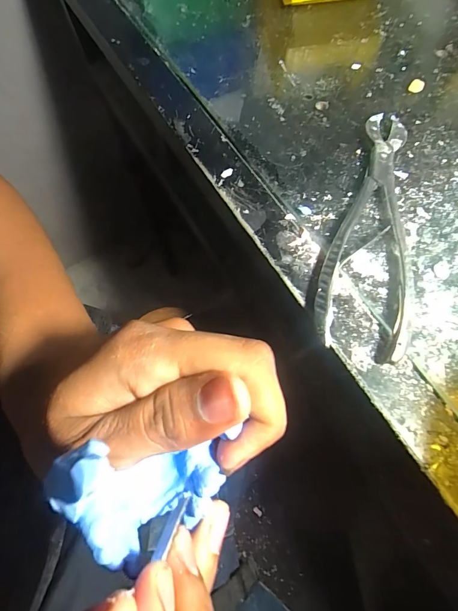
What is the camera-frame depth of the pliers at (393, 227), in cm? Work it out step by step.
Edge pixels: (378, 113), (378, 364)
Physical size across the view: about 17.2 cm
Apparent size = 364 - 113 = 251 px
Focal length: about 350 px
Distance from the camera = focal length * physical size / apparent size = 350 * 17.2 / 251 = 24.0 cm
